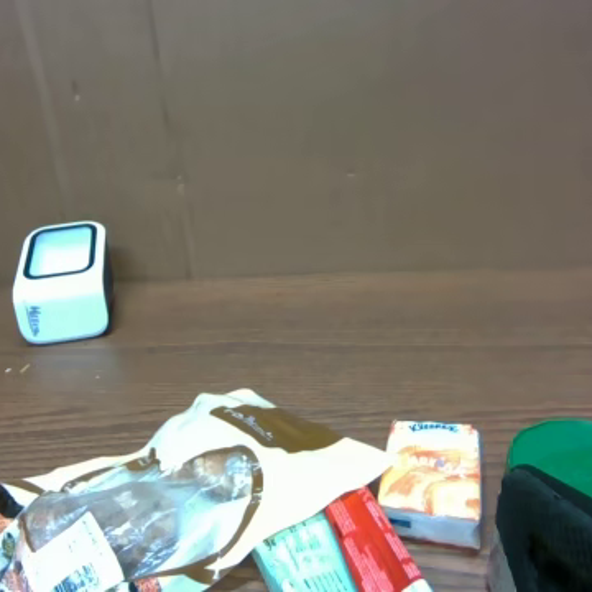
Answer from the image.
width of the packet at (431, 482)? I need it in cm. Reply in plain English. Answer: I'd estimate 5.2 centimeters.
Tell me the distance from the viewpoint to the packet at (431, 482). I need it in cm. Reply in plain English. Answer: 29.3 centimeters or so.
